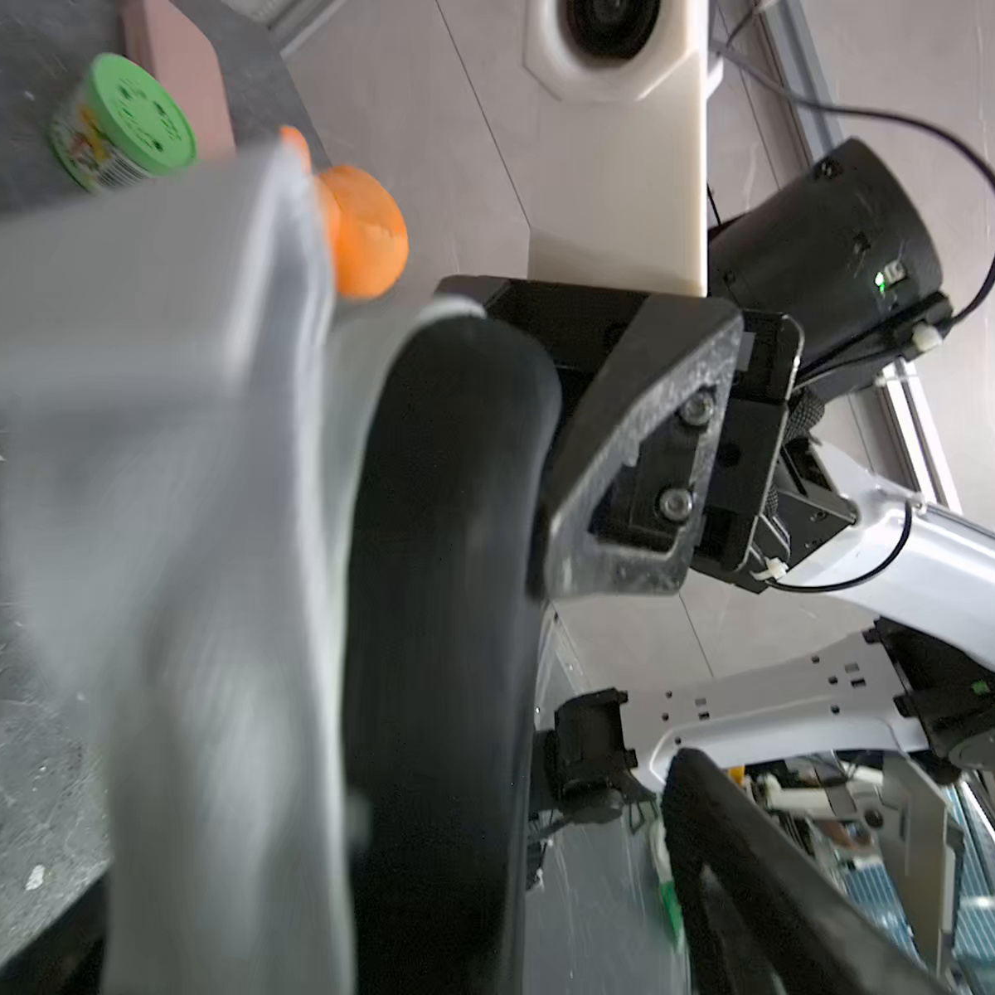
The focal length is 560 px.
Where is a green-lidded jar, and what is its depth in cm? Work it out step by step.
Position in the image: (120, 129)
Edge pixels: (69, 171), (166, 92)
Size in the image = √((166 - 69)² + (171 - 92)²) = 125 px
Physical size ≈ 8.0 cm
Distance from the camera = focal length · physical size / size in the image = 560 · 8.0 / 125 = 35.8 cm
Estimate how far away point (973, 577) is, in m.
0.277
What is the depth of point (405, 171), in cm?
70.8
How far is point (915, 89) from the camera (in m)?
0.531
